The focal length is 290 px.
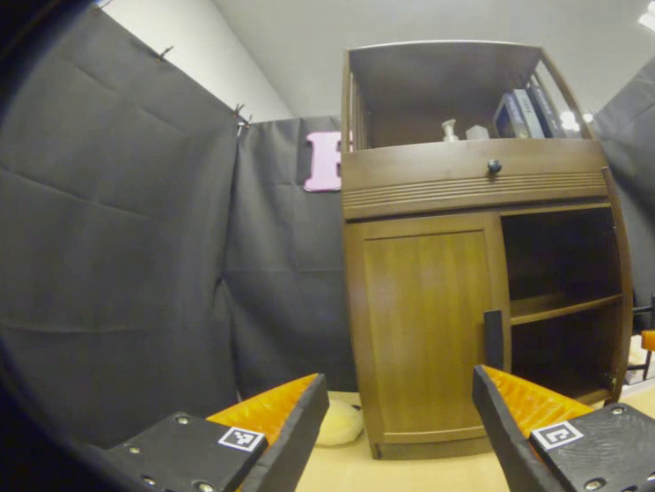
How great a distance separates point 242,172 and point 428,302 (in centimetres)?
116.7

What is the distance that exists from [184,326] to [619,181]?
2063 mm

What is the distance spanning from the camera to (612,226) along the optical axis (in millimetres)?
374

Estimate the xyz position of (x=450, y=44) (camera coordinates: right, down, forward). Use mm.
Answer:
(346, -743, 623)

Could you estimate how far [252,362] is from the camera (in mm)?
1087

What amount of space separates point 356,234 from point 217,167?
3.300ft

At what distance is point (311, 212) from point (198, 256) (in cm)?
53.5

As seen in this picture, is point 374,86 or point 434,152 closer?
point 434,152

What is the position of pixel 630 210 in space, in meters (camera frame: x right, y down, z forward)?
(1.412, -0.175, 0.736)

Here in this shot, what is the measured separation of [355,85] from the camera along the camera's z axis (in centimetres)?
82.5

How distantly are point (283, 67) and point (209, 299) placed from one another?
2595 mm

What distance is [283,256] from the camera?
1195 millimetres

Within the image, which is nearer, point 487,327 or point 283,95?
point 487,327

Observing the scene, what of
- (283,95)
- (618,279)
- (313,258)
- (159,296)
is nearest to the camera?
(618,279)

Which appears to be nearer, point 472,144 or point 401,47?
point 472,144

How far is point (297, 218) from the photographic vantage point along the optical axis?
4.076ft

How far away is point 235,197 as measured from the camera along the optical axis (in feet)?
4.191

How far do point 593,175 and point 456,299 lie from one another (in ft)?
1.473

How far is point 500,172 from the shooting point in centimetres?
46.8

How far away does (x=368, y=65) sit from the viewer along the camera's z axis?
0.788 m

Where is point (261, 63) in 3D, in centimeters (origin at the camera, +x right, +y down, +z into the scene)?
(-80.7, -204.4, 225.8)

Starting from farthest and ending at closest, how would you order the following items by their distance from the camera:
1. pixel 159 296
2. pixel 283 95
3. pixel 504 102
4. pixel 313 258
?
pixel 283 95 → pixel 313 258 → pixel 159 296 → pixel 504 102

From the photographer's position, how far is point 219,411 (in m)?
0.834
